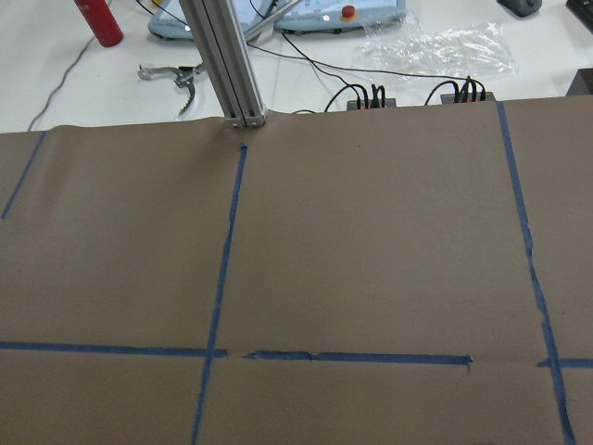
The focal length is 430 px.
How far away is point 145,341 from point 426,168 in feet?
1.48

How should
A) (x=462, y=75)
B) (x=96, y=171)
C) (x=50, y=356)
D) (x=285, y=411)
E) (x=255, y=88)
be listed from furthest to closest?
(x=462, y=75) → (x=96, y=171) → (x=255, y=88) → (x=50, y=356) → (x=285, y=411)

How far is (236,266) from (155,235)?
5.62 inches

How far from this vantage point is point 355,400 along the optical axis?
47.6cm

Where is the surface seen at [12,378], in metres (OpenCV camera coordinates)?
(-0.371, 0.205, 0.555)

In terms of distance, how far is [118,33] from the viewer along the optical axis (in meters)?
1.08

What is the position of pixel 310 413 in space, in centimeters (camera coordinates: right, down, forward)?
(1.5, 21.4, 47.6)

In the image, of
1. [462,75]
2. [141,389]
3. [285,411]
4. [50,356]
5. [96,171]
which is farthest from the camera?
[462,75]

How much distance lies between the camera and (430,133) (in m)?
0.65

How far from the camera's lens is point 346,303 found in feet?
1.76

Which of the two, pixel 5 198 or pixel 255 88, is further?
pixel 5 198

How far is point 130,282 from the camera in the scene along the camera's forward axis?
0.60m

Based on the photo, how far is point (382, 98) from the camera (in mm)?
770

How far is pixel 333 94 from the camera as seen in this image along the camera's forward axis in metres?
0.87

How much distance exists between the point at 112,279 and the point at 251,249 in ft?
0.67

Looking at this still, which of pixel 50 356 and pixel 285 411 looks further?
pixel 50 356

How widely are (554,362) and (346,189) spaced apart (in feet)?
1.08

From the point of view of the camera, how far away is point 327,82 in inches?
35.10

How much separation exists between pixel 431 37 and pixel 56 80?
88.9cm

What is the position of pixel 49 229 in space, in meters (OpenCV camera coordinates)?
(-0.392, 0.013, 0.677)

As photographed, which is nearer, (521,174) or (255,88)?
(521,174)

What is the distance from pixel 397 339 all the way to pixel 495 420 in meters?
0.13

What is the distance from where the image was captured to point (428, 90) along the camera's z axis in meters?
0.82
